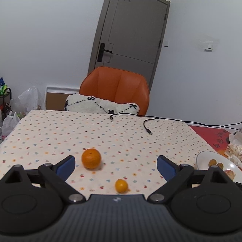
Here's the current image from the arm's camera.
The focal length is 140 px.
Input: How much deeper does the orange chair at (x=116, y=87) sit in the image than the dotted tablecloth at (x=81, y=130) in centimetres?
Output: 56.8 centimeters
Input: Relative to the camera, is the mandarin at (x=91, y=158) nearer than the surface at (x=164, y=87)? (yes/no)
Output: yes
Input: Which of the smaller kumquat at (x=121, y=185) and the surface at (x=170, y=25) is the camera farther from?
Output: the surface at (x=170, y=25)
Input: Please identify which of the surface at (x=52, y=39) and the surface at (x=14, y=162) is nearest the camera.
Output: the surface at (x=14, y=162)
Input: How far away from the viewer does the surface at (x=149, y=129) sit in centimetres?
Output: 51.7 centimeters
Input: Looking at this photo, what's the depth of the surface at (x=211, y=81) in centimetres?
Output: 97.4 centimeters
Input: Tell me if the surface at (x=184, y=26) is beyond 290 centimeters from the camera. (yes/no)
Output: no
